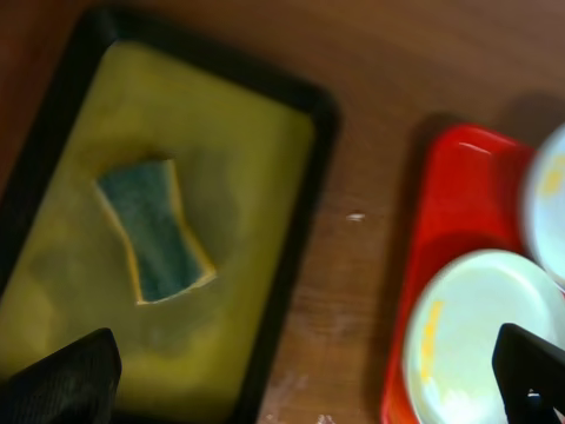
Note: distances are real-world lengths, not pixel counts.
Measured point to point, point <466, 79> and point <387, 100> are 9.6 cm apart.
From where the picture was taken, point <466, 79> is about 37.0 cm away.
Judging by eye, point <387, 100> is 34.5 cm from the camera.
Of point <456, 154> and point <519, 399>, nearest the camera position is point <519, 399>.
